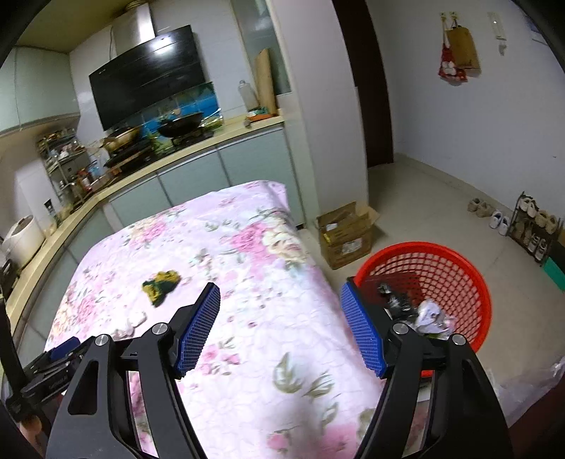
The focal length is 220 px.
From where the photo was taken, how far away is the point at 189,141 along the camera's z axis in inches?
46.96

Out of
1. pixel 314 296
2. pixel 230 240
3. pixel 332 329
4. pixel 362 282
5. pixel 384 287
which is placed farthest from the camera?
pixel 230 240

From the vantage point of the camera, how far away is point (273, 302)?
256 millimetres

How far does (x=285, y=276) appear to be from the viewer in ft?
0.941

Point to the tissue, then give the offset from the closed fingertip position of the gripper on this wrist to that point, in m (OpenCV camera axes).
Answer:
(132, 323), offset (-0.242, 0.113, 0.142)

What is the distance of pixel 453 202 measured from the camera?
1.328 m

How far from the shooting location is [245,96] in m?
1.342

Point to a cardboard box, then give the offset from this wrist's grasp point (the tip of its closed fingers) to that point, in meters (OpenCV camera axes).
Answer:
(348, 233), offset (0.340, -0.029, 0.933)

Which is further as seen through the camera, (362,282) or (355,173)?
(355,173)

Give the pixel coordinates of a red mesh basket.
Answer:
(456, 275)

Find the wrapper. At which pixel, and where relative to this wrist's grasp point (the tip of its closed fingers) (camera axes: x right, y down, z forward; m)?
(161,282), offset (-0.191, 0.045, 0.174)

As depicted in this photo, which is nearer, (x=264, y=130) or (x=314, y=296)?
(x=314, y=296)

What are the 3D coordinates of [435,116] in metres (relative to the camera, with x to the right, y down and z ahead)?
(1.376, -1.027, 1.358)

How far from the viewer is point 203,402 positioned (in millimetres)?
163

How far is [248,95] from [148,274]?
143.8cm

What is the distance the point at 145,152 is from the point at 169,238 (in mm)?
1071

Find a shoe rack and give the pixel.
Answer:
(533, 226)

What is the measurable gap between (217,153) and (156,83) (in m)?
0.813

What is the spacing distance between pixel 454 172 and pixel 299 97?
1.621 meters

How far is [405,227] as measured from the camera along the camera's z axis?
50.05 inches

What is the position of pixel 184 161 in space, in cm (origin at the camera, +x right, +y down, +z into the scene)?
(-51.8, -38.0, 105.0)

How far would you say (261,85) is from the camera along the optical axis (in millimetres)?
1094
